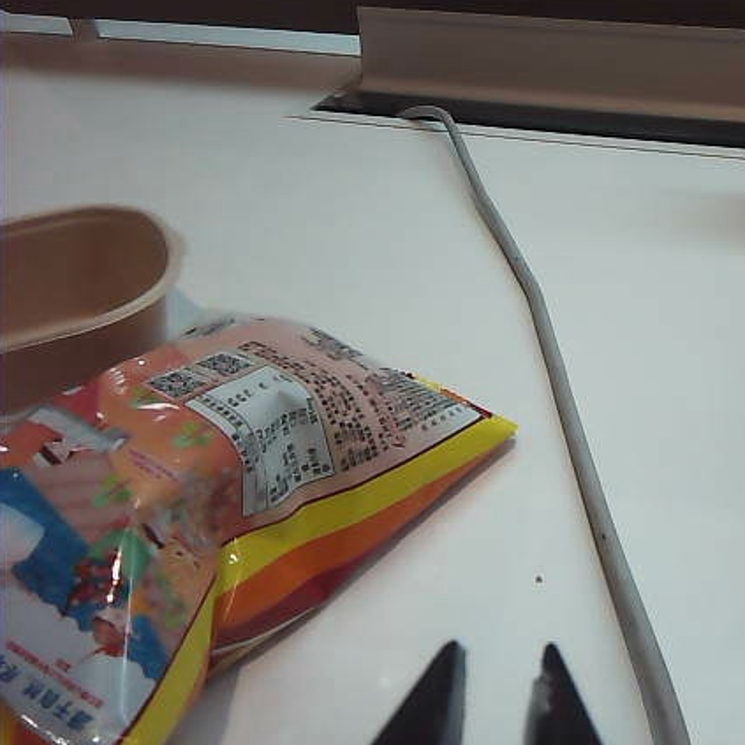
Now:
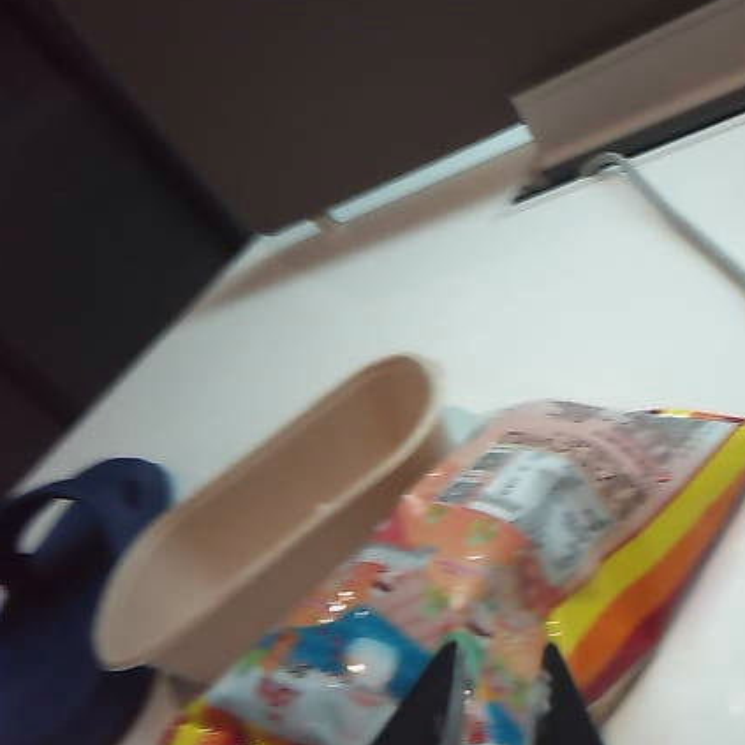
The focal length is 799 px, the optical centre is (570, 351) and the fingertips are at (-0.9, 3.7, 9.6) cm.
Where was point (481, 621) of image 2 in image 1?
[158, 528]
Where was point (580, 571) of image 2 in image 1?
[279, 507]
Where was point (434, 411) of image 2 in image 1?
[159, 287]
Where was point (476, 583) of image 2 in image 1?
[168, 487]
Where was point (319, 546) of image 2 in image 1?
out of view
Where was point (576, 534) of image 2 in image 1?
[291, 469]
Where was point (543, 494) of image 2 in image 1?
[273, 418]
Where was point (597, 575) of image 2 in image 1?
[295, 516]
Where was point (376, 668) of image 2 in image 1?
[8, 543]
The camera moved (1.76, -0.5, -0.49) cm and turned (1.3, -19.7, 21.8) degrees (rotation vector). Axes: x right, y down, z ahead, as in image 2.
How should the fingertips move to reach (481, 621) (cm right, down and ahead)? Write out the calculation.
Same point in image 1: (158, 528)
Lens distortion: small
With the camera's turn undone = (158, 528) rotated by (-1.3, 19.7, -21.8) degrees = (543, 610)
Shift in x = 543 - 481 = 62 px
Pixels from centre = 543 - 570 = -27 px
Depth = (focal length * move right - pixels from centre * move ahead) / shift = (799 * 1.76 - (-27) * (-0.49)) / 62 = (1406.24 - 13.23) / 62 = 1393.01 / 62 = 22.5 cm
Right of the camera = (x - centre x) * depth / focal length = (481 - 570) * 22.5 / 799 = -2.5 cm
Down from the camera = (y - centre y) * depth / focal length = (621 - 351) * 22.5 / 799 = 7.6 cm
Offset = (right, down, depth) - fingertips = (-2.5, 7.6, 22.5) - (-0.9, 3.7, 9.6) = (-1.6, 3.9, 12.9) cm
Would the fingertips close on that exact spot? no
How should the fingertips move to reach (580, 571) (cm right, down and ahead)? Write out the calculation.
Same point in image 1: (279, 507)
Lens distortion: small
With the camera's turn undone = (279, 507) rotated by (-1.3, 19.7, -21.8) degrees = (636, 560)
Shift in x = 636 - 580 = 56 px
Pixels from centre = 636 - 570 = 66 px
Depth = (focal length * move right - pixels from centre * move ahead) / shift = (799 * 1.76 - 66 * (-0.49)) / 56 = (1406.24 - (-32.34)) / 56 = 1438.58 / 56 = 25.7 cm
Right of the camera = (x - centre x) * depth / focal length = (580 - 570) * 25.7 / 799 = 0.3 cm
Down from the camera = (y - centre y) * depth / focal length = (571 - 351) * 25.7 / 799 = 7.1 cm
Offset = (right, down, depth) - fingertips = (0.3, 7.1, 25.7) - (-0.9, 3.7, 9.6) = (1.2, 3.4, 16.1) cm
Would the fingertips close on that exact spot? no
